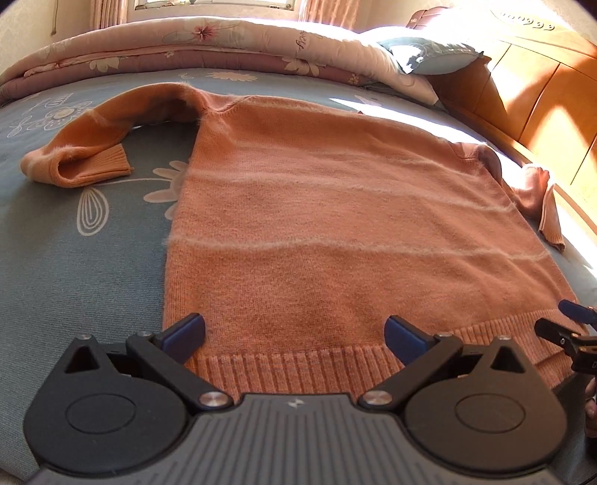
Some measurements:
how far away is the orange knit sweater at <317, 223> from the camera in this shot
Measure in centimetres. 22.0
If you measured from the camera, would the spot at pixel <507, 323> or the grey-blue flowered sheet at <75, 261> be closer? grey-blue flowered sheet at <75, 261>
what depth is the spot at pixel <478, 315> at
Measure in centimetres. 18.3
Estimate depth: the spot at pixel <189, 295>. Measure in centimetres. 15.5
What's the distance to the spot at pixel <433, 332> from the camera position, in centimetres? 17.0
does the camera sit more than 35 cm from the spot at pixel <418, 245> No.
